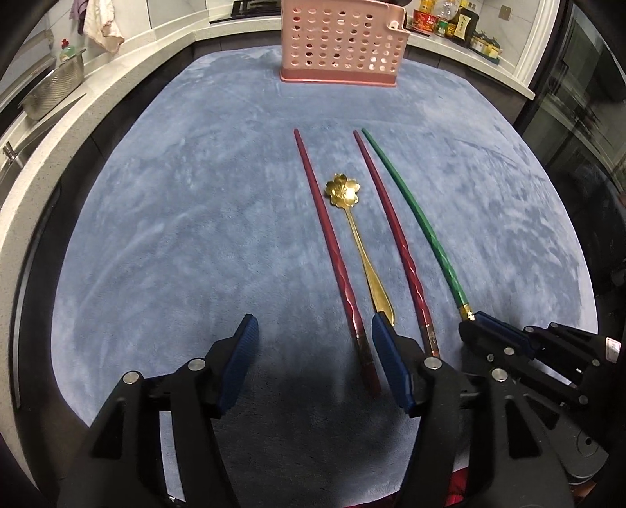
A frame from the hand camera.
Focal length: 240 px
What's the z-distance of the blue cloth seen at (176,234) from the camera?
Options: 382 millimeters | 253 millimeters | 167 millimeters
167 millimeters
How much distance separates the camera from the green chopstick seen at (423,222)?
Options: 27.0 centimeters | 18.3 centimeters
18.3 centimeters
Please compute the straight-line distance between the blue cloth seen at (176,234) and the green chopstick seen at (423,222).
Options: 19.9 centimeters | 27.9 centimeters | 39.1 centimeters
19.9 centimeters
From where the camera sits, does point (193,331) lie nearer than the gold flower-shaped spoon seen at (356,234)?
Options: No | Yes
Yes
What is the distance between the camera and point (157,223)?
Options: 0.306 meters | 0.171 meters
0.171 meters
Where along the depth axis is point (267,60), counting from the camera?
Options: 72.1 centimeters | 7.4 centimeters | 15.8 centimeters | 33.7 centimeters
33.7 centimeters
